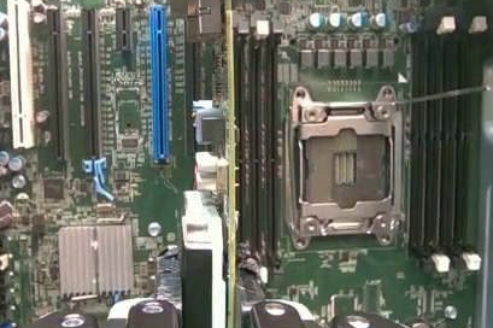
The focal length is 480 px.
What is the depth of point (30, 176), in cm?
29.1
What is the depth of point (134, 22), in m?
0.29
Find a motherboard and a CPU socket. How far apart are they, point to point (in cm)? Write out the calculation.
Motherboard: at (358, 29), depth ≈ 29.5 cm
CPU socket: at (342, 145), depth ≈ 29.8 cm
Gap in the image plane ≈ 7.3 cm
Depth gap = 29.8 − 29.5 = 0.3 cm
Straight-line distance = √(gap in the image plane² + depth gap²) = √(7.3² + 0.3²) = 7.3 cm
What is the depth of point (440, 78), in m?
0.30
